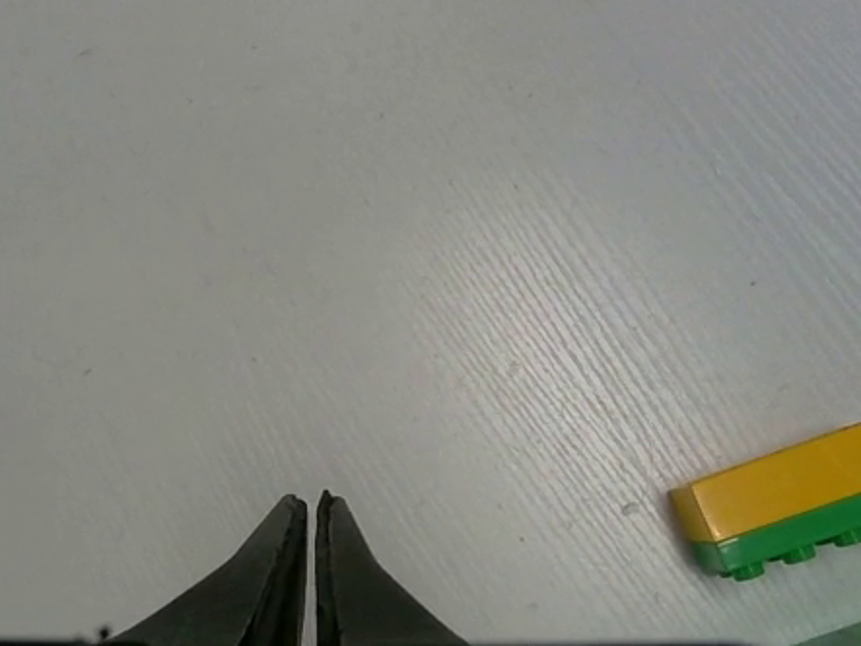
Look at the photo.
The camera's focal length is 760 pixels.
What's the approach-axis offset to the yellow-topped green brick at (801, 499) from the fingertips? 1.9 inches
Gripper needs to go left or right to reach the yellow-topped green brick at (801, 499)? Right
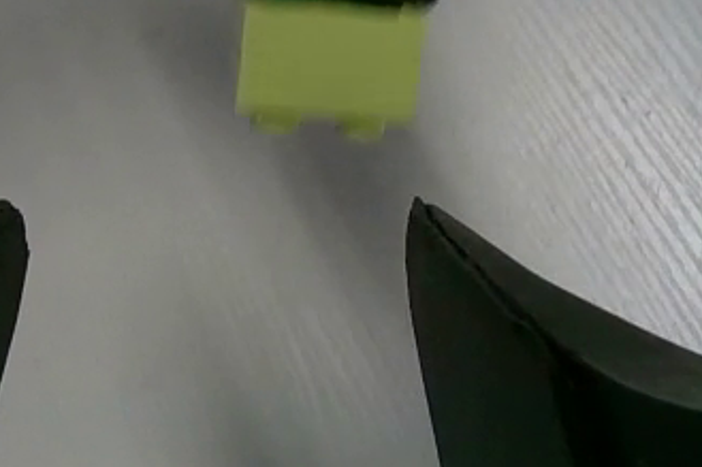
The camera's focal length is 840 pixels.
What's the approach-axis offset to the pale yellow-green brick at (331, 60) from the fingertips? 0.9 inches
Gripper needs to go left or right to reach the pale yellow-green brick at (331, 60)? Right
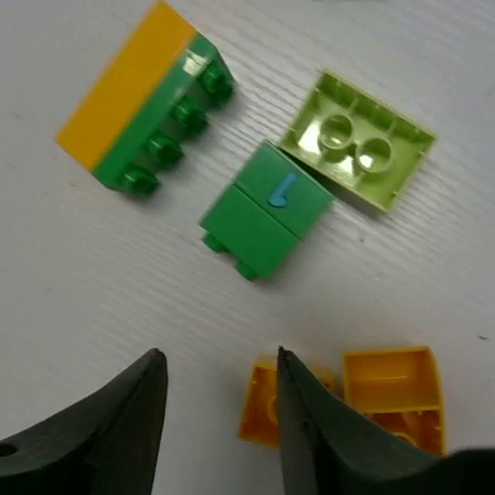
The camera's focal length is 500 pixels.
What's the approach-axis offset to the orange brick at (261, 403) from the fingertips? 0.5 inches
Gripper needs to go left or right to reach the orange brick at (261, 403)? Right
